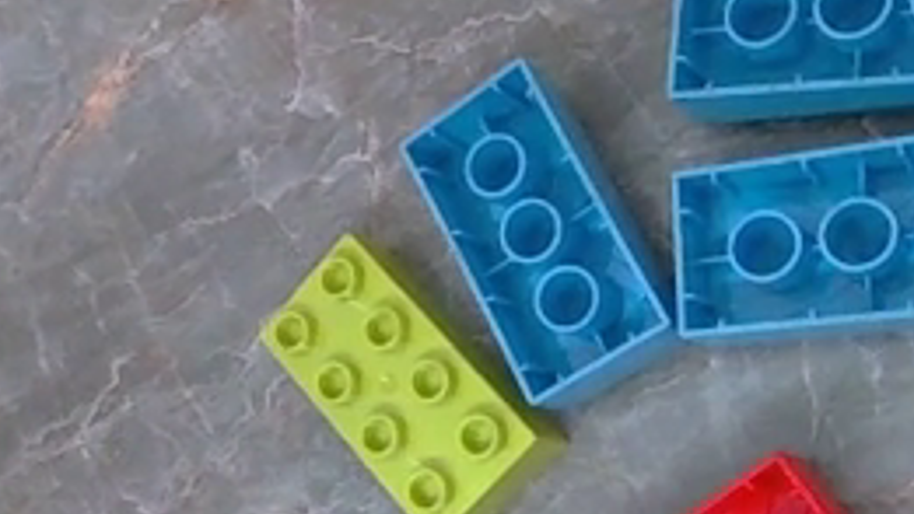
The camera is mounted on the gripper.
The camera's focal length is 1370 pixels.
If you cut out the blue brick @ (537,222) and the lime green lego @ (397,386) and pasted them in a row reversing their left-to-right order, which would be leftmost, the blue brick @ (537,222) or the lime green lego @ (397,386)?
=> the blue brick
Taking horizontal pixel position as a number rising toward the right, does the lime green lego @ (397,386) score lower than the blue brick @ (537,222)?
=> yes
